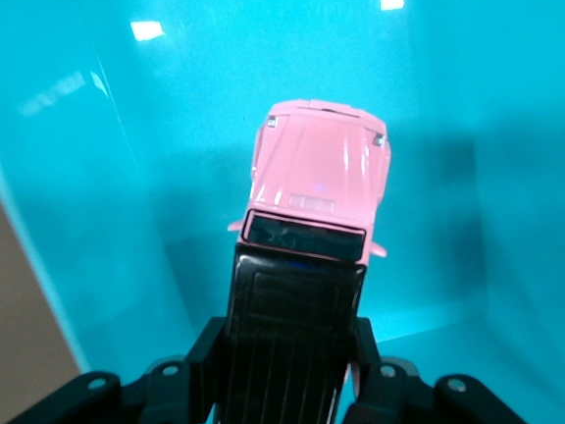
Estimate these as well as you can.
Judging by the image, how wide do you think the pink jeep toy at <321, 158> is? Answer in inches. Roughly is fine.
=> 2in
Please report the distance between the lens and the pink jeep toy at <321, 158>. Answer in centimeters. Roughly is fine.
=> 13cm
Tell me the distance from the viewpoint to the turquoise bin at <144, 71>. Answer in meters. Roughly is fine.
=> 0.22m
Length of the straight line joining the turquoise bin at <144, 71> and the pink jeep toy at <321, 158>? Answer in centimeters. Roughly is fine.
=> 15cm
